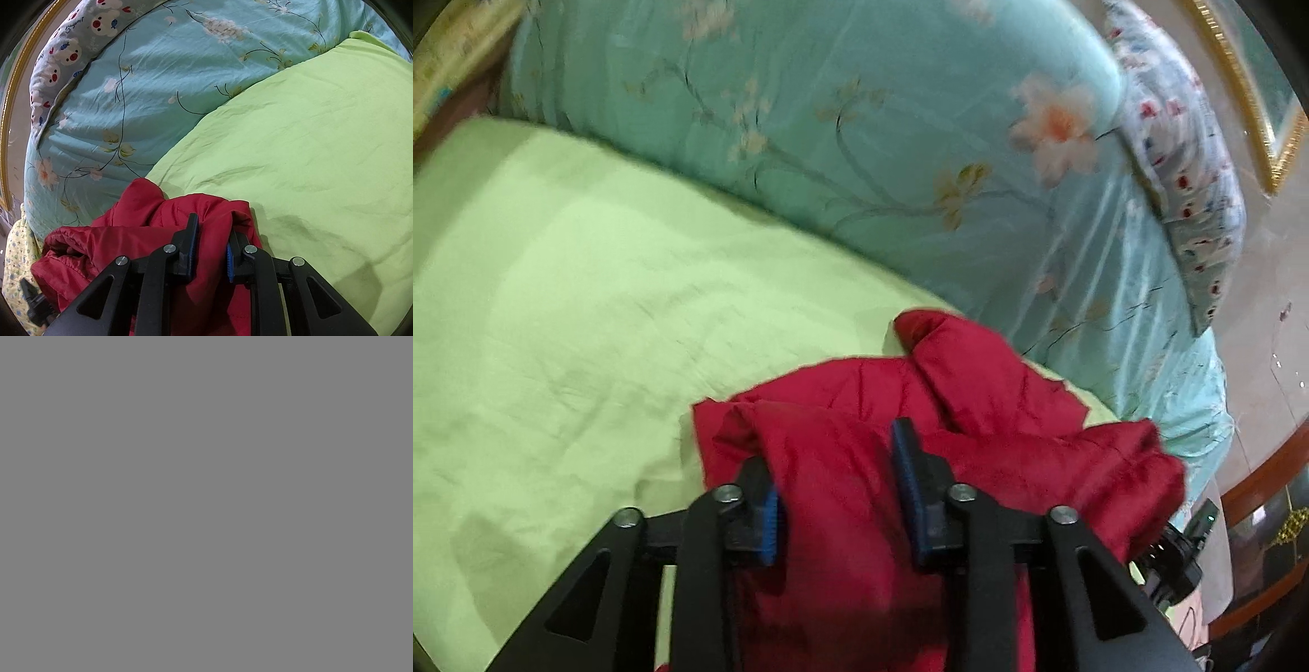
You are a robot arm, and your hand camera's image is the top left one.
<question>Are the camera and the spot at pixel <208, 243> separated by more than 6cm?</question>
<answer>Yes</answer>
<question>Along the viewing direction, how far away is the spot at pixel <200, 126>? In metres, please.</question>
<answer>0.271m</answer>
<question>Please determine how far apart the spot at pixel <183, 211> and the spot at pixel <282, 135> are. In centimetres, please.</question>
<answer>14.7cm</answer>
